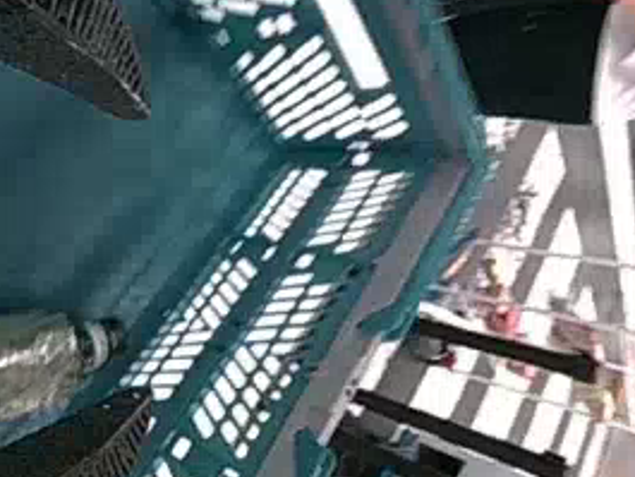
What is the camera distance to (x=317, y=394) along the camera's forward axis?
0.343 m

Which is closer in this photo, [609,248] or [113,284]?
[113,284]

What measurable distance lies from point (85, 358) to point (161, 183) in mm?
167

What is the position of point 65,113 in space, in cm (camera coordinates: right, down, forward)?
(-19.5, -9.7, 42.3)

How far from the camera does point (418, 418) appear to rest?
1.625 metres

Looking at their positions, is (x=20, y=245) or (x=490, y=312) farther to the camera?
(x=490, y=312)

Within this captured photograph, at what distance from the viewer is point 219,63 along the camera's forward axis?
20.06 inches

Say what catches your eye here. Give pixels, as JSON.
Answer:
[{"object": "clear plastic bottle", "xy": [13, 367]}]

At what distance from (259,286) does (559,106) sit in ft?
3.602

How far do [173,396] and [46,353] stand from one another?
0.316 ft

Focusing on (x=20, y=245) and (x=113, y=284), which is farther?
(x=113, y=284)

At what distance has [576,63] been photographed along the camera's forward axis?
45.78 inches

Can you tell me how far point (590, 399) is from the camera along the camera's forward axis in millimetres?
1914

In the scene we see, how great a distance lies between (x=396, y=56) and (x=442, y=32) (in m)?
0.043

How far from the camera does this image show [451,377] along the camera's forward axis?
8.625ft

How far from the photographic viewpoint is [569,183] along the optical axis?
3.643 metres

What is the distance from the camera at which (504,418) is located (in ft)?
10.435

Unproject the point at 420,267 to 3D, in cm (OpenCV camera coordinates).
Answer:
(7.6, 2.1, 37.9)
